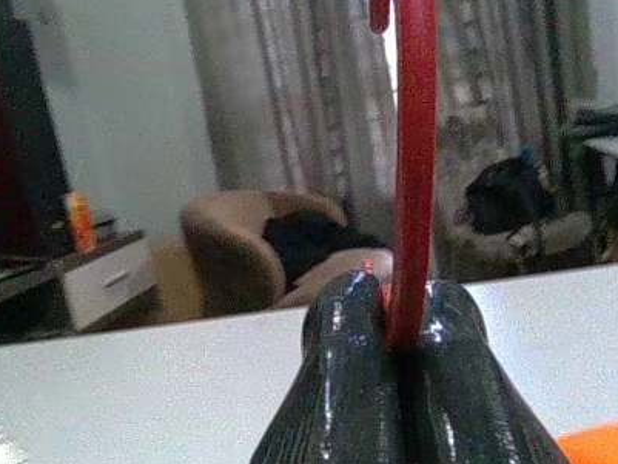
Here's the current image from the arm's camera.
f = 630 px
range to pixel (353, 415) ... 64 mm
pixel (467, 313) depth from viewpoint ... 83 mm
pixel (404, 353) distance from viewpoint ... 78 mm
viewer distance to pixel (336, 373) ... 70 mm
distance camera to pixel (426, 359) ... 74 mm
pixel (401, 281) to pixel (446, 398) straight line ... 15 mm
